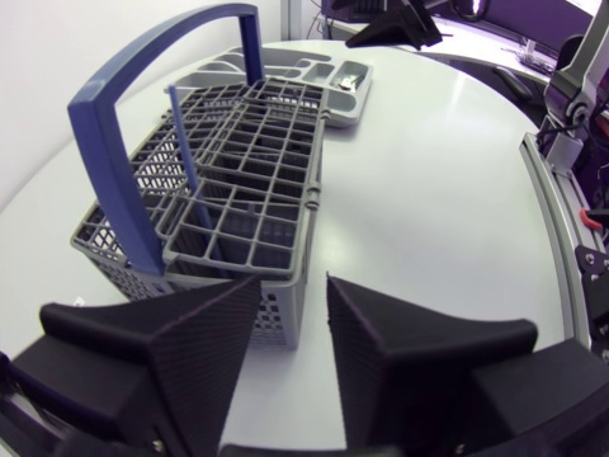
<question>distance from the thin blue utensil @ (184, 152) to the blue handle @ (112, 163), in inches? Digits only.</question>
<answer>2.3</answer>
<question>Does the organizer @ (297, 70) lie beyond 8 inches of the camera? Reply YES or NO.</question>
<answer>YES.</answer>
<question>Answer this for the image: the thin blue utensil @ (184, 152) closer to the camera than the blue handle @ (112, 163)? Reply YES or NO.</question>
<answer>NO.</answer>
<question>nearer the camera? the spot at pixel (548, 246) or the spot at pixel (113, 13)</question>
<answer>spot at pixel (548, 246)</answer>
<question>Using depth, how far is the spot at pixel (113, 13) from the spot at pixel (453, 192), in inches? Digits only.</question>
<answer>31.3</answer>
